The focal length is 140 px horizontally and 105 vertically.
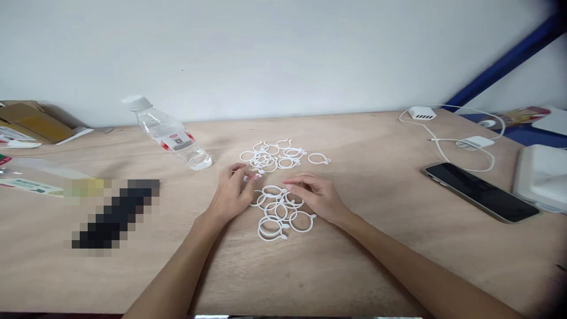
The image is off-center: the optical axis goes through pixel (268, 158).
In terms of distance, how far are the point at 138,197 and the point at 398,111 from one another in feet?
2.955

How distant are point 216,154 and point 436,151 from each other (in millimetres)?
601

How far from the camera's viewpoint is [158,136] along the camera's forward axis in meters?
0.245

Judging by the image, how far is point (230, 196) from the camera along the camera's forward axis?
234 mm

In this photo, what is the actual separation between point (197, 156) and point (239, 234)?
0.252 meters

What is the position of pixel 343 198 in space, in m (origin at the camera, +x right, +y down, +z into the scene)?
(0.157, 0.112, 0.287)

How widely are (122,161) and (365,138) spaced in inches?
29.17

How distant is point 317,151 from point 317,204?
0.704 feet

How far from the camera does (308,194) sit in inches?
8.71

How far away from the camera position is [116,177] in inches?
14.99

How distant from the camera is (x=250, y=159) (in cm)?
37.1

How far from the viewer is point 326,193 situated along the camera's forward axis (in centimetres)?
22.3

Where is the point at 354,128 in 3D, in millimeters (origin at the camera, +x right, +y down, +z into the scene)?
(280, -127, 445)

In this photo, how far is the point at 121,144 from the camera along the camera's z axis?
479 millimetres

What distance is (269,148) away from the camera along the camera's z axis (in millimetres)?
404

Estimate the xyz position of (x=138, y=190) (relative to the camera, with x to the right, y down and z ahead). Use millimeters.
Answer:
(-302, 100, 319)

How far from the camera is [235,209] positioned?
229mm
